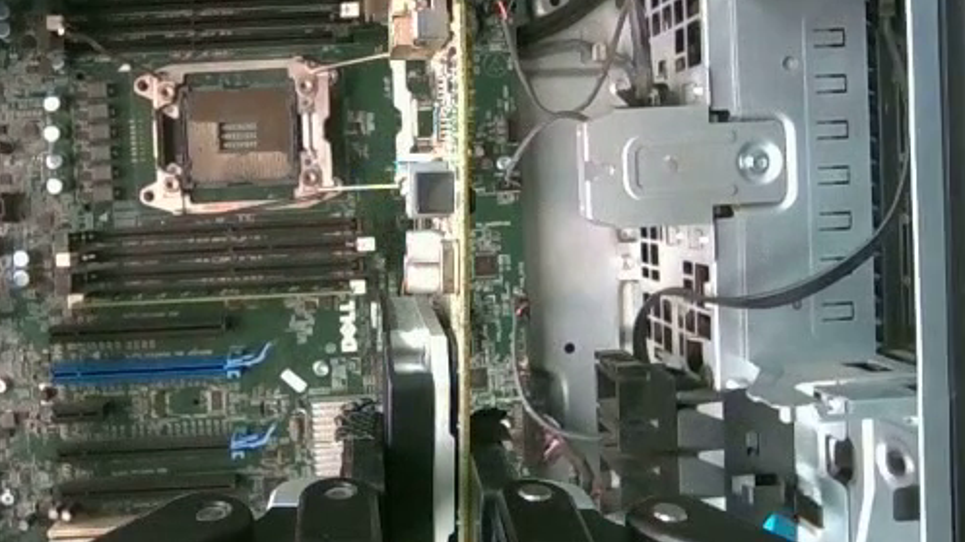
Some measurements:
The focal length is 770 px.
Prompt: Test: the CPU socket @ <241, 142> width greater than 20 centimeters?
Response: no

